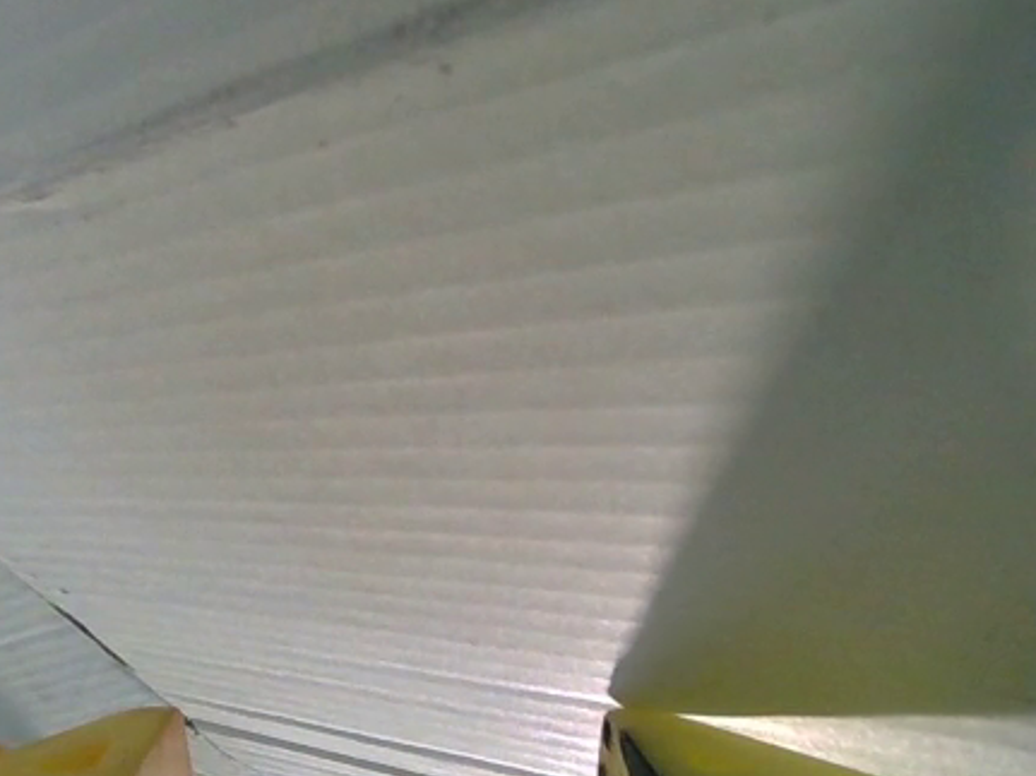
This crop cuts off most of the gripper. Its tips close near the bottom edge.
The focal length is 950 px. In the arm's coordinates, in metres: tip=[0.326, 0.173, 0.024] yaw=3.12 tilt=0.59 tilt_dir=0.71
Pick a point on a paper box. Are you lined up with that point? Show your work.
Paper box: at (414, 354)
Going straight down, the gripper lands at: (452, 638)
Error right in the picture ≈ -0.004 m
Error up in the picture ≈ 0.043 m
Picture right, in the arm's axes = (cos(yaw), sin(yaw)) = (cos(3.12), sin(3.12)) = (-1.000, 0.022)
Picture up, in the arm's axes = (-sin(yaw), cos(yaw)) = (-0.022, -1.000)
Move = error right × picture right + error up × picture up = -0.004 × (-1.000, 0.022) + 0.043 × (-0.022, -1.000) = (0.003, -0.043) m
Target = tip + move = (0.326, 0.173) + (0.003, -0.043) = (0.329, 0.130) m
Distance to move = √(0.003² + (-0.043)²) = 0.043 m
Lined up (within 0.02 m)? 0.043 ≥ 0.02, so no
